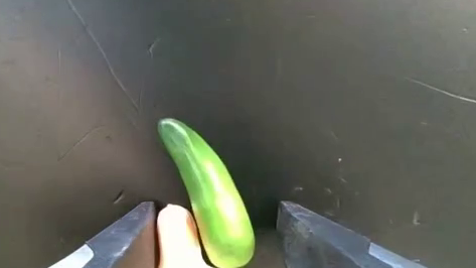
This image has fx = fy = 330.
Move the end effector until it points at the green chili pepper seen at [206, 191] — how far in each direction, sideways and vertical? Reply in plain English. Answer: Move 0.005 meters left and 0.010 meters up to align with the green chili pepper seen at [206, 191].
